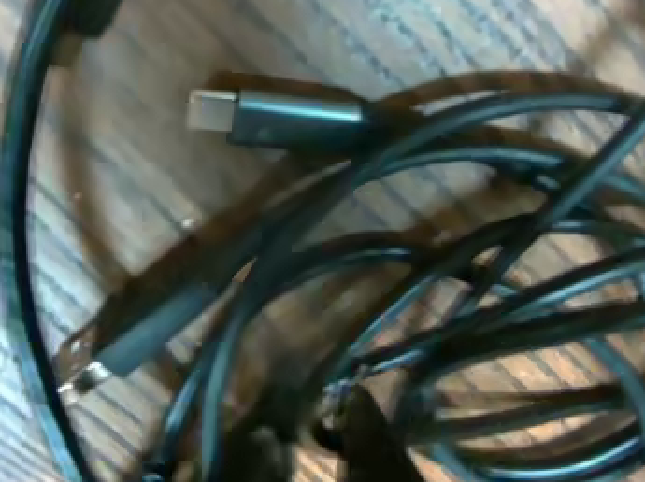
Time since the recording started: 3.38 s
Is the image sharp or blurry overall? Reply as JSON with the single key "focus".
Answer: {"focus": "blurry"}
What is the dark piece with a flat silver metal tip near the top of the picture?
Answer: It is a plug on the end of a cable, and it looks like a USB-C connector.
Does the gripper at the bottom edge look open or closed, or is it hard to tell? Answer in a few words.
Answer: Hard to tell
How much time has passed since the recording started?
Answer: 3.38 s have passed since the recording started.
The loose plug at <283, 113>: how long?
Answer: 3.2 cm
